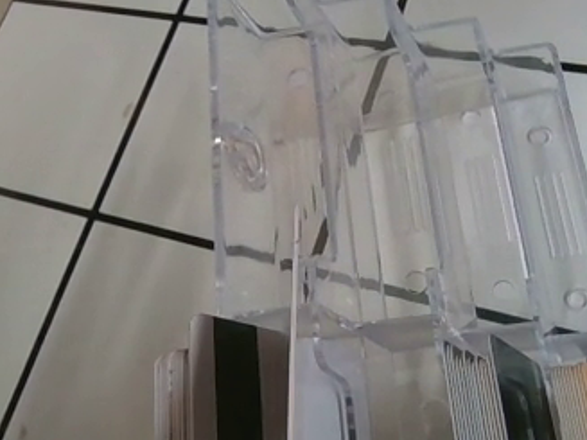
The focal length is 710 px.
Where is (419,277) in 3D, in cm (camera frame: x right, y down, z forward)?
(4.4, 2.0, 25.0)

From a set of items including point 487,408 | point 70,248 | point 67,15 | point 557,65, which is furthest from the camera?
point 67,15

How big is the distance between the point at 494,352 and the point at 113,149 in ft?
0.662

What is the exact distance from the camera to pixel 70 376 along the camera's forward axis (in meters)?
0.273

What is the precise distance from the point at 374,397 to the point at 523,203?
11.5 cm

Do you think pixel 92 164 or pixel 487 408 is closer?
pixel 487 408

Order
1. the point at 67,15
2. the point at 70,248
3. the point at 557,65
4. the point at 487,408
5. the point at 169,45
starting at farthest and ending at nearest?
the point at 67,15, the point at 169,45, the point at 70,248, the point at 557,65, the point at 487,408

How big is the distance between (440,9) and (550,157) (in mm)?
79

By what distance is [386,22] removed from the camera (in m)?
0.295

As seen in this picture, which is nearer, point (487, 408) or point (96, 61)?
point (487, 408)

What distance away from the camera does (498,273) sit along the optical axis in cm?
24.4

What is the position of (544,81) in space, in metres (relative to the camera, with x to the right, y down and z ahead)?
(0.093, -0.051, 0.266)

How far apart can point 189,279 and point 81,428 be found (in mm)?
69

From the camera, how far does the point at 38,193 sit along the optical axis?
31.1 centimetres

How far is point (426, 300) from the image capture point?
0.805 ft

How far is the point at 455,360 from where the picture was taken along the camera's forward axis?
163 mm

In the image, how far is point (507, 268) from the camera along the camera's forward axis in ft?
0.799

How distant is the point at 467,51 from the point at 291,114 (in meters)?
0.073

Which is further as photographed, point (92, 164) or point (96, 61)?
point (96, 61)

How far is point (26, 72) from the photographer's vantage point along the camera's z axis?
34.0 cm

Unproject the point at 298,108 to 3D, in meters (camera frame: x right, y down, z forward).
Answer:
(0.002, -0.045, 0.288)

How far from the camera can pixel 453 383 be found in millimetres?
161
